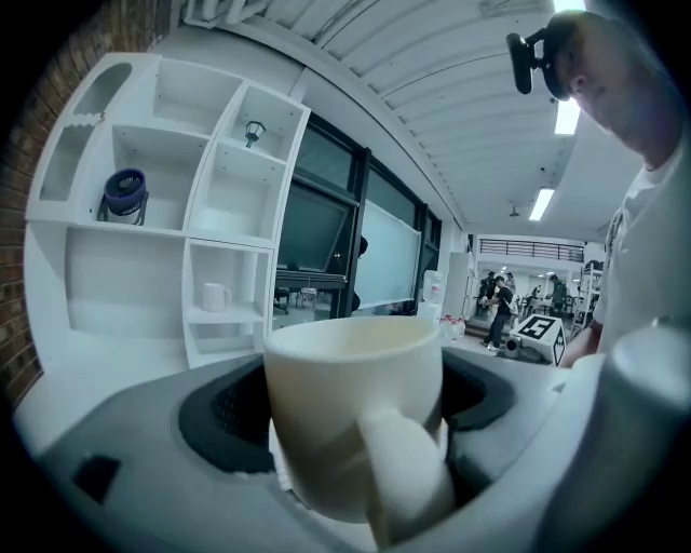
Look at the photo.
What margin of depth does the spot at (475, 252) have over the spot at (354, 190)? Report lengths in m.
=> I'd say 4.48 m.
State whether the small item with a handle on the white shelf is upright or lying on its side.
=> Standing upright
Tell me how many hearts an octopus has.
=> An octopus has three hearts.
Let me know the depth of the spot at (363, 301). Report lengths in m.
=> It's about 1.96 m away.
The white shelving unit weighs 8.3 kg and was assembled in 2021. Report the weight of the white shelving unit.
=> The white shelving unit weighs 8.3 kg.
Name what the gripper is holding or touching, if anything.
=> The gripper has a cream-coloured mug between its jaws.
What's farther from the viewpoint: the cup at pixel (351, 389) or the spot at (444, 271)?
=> It would be the spot at (444, 271).
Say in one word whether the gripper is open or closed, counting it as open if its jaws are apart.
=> Open
